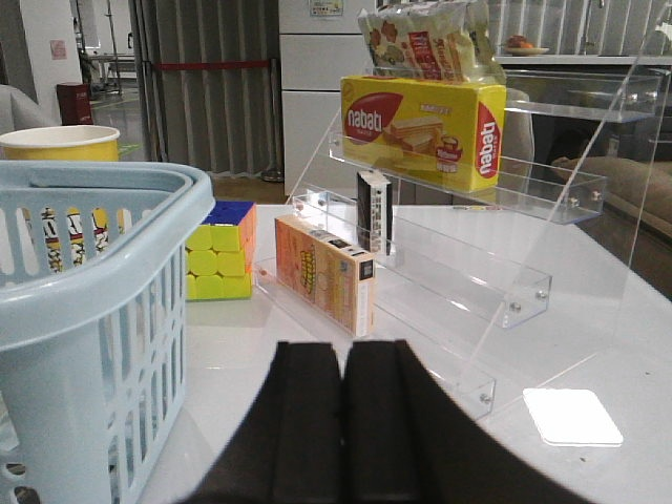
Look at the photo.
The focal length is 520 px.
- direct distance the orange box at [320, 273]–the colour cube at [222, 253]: 0.114 meters
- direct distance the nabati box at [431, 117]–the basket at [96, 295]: 0.352 meters
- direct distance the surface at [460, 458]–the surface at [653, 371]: 0.475 meters
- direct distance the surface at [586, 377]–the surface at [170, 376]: 0.344 meters
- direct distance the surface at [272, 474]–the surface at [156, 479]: 0.316 meters
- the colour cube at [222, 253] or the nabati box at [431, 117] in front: the nabati box
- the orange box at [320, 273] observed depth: 0.518 meters
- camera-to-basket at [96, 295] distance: 0.205 meters
